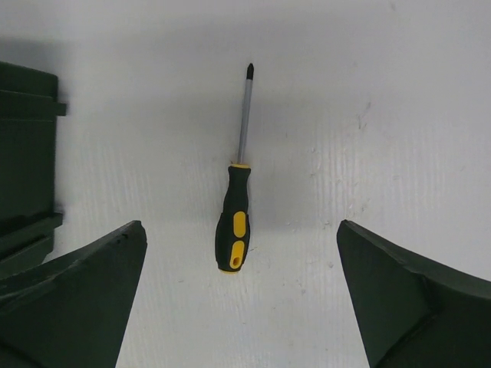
How far ahead along the tool axis is the screwdriver at [232, 231] from the TCP?
A) 30 millimetres
B) 82 millimetres
C) 50 millimetres
C
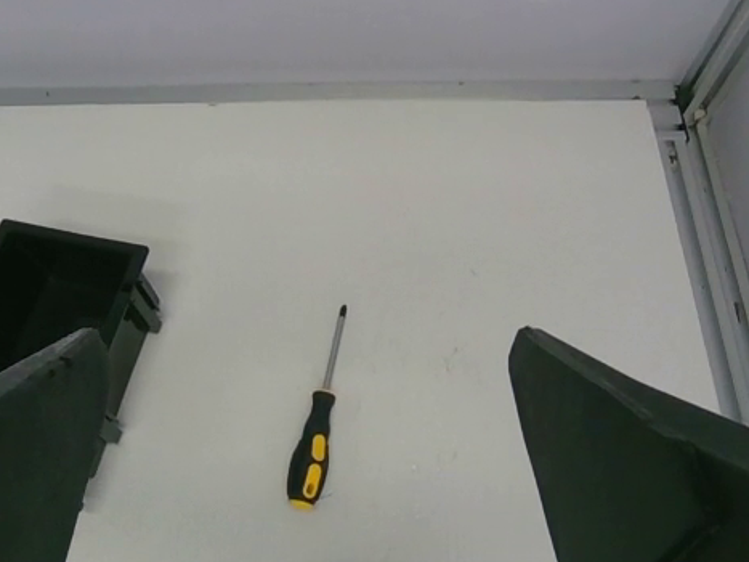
How far ahead along the tool axis is the screwdriver at [308, 468] from the TCP?
A) 57 millimetres
B) 109 millimetres
C) 30 millimetres
B
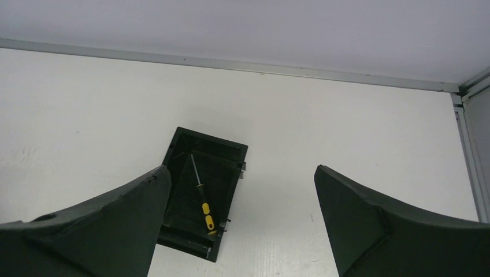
How far ahead along the tool axis is the screwdriver at [208, 219] from the TCP?
A) 132 millimetres
B) 77 millimetres
B
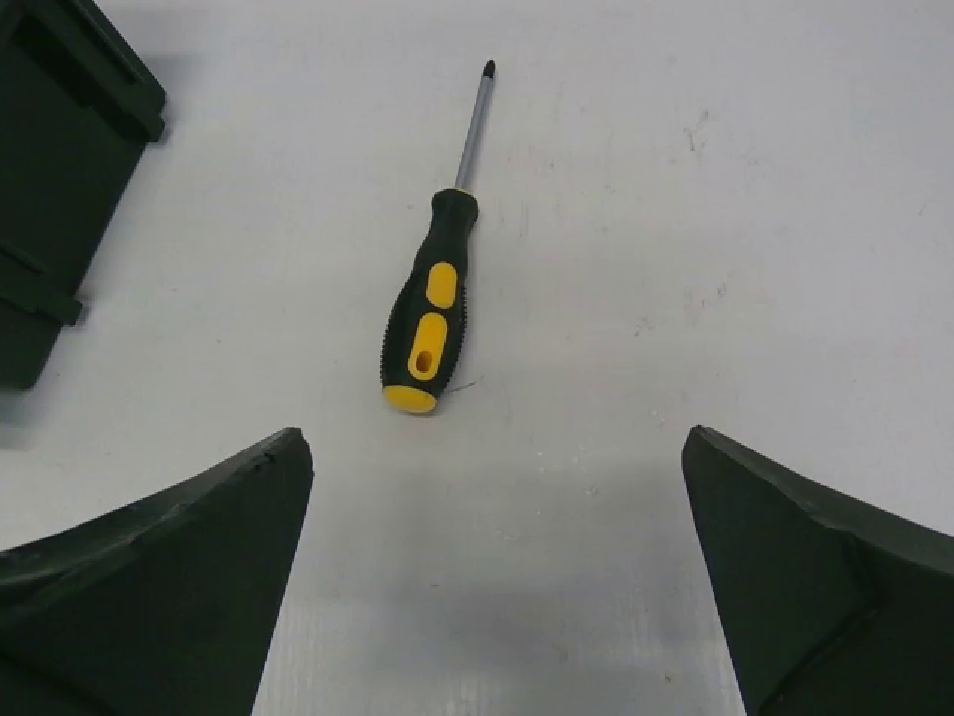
How far ahead along the tool axis is the screwdriver at [422, 342] from the TCP?
A) 27 millimetres
B) 39 millimetres
C) 56 millimetres
D) 19 millimetres
C
